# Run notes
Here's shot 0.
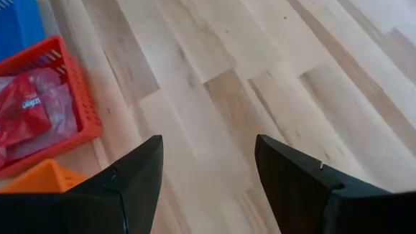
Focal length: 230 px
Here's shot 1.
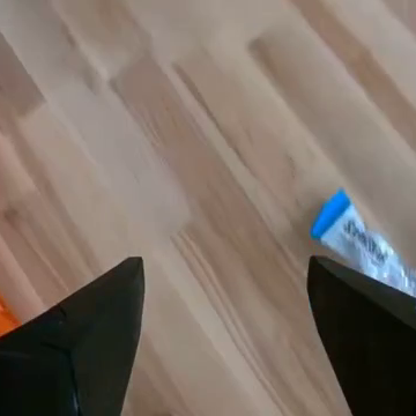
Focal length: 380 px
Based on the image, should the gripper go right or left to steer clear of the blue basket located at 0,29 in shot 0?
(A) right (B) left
A
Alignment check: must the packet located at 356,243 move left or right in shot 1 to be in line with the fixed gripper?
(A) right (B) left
B
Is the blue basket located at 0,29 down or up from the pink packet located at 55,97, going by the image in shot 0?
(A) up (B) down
A
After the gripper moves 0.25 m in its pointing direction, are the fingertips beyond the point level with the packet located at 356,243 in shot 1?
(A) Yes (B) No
A
